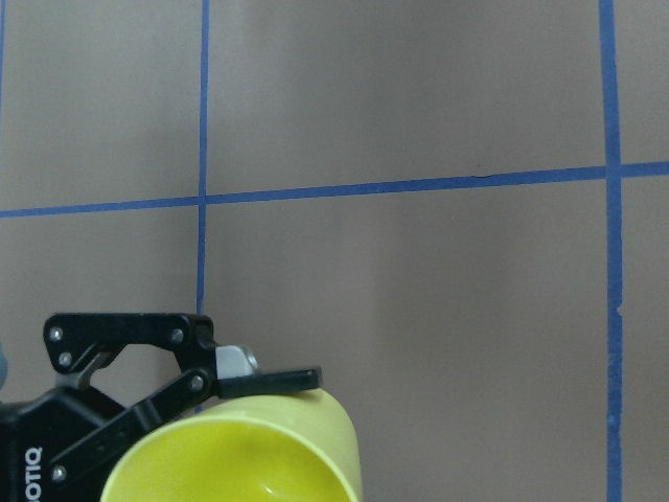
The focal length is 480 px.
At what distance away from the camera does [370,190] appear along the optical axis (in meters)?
0.451

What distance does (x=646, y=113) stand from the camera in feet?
1.163

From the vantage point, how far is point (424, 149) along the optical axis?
428 mm

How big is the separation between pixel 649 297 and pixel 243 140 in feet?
1.308

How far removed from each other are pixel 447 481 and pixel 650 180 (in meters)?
0.289

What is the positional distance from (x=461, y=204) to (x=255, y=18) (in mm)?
303

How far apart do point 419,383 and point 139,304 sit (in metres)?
0.350

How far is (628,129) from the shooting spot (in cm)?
35.9

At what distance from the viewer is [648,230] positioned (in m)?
0.352

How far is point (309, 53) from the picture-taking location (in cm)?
48.5

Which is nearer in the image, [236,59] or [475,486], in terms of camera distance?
[475,486]

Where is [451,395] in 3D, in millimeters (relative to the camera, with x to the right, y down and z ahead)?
(99, 125, 411)

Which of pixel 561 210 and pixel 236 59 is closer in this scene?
pixel 561 210

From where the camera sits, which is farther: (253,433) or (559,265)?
(559,265)

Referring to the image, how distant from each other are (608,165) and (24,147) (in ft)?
2.420

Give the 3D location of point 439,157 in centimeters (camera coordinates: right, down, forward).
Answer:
(9.2, -8.0, 42.2)

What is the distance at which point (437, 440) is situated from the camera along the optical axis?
415mm

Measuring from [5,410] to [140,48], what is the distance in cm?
50.2

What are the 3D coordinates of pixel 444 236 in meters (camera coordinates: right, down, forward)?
(0.095, -0.011, 0.418)

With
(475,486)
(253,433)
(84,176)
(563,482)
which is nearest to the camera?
(253,433)

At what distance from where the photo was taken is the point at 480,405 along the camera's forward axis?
1.314 feet

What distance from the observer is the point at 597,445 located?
14.22 inches

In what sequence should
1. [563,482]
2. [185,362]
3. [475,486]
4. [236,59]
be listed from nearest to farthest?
[185,362]
[563,482]
[475,486]
[236,59]
